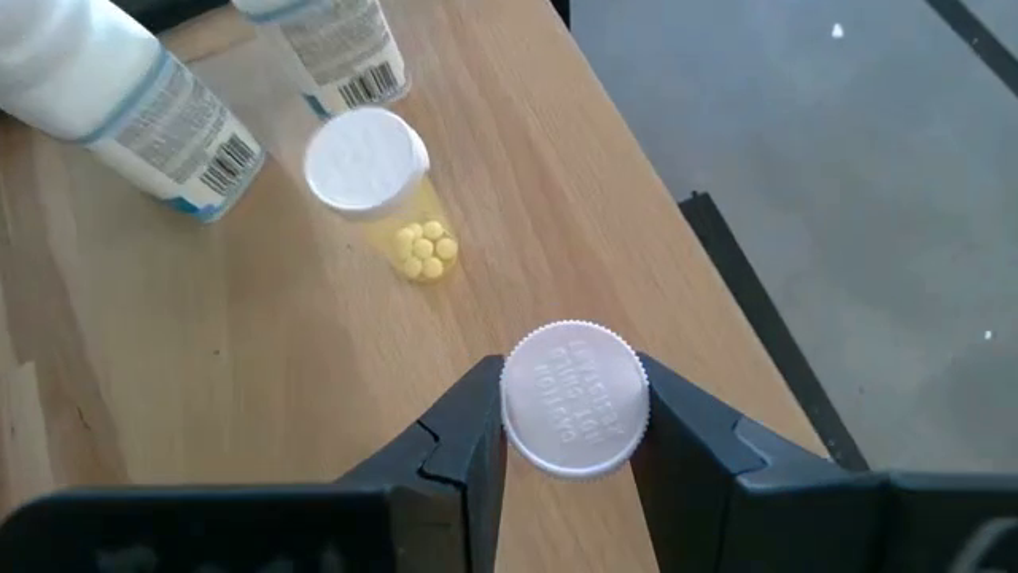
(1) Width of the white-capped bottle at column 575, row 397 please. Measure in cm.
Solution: 2.5 cm
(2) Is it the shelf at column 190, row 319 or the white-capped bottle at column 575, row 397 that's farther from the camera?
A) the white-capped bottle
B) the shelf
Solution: B) the shelf
